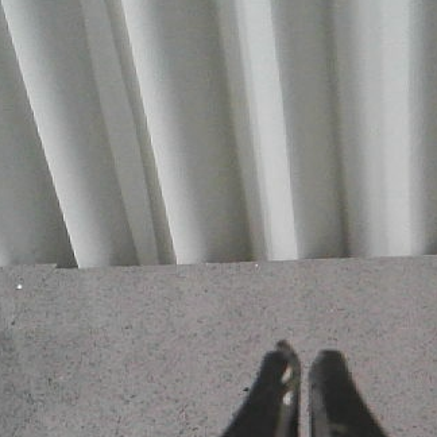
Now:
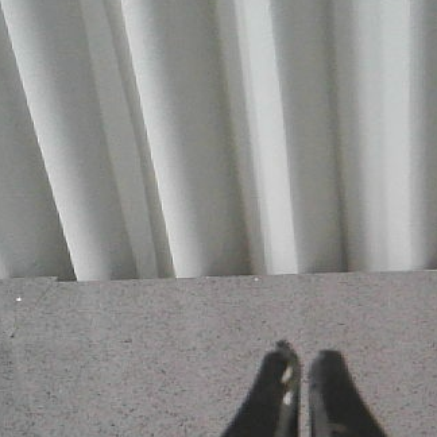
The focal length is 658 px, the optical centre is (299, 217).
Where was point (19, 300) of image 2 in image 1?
[20, 287]
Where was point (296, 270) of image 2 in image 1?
[296, 256]
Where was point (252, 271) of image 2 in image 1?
[253, 257]
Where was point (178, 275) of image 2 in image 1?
[179, 262]
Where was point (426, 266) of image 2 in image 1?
[427, 251]
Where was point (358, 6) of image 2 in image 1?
out of view
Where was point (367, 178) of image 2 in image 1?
[367, 164]
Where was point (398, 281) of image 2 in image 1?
[399, 267]
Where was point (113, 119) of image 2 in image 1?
[112, 106]
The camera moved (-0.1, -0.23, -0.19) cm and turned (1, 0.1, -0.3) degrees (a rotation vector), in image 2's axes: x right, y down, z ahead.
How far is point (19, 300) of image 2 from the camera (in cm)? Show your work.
In image 1: (20, 287)
Lens distortion: small
Corrected for the turn = (20, 287) rotated by (-1, -0.1, 0.3) degrees = (18, 297)
Parallax in y = 297 − 300 = -3 px, too small to triangulate
Estimated depth ≈ 75.8 cm
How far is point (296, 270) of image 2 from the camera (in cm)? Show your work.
In image 1: (296, 256)
Lens distortion: small
Corrected for the turn = (296, 256) rotated by (-1, -0.1, 0.3) degrees = (295, 268)
Parallax in y = 268 − 270 = -2 px, too small to triangulate
Estimated depth ≈ 76.3 cm
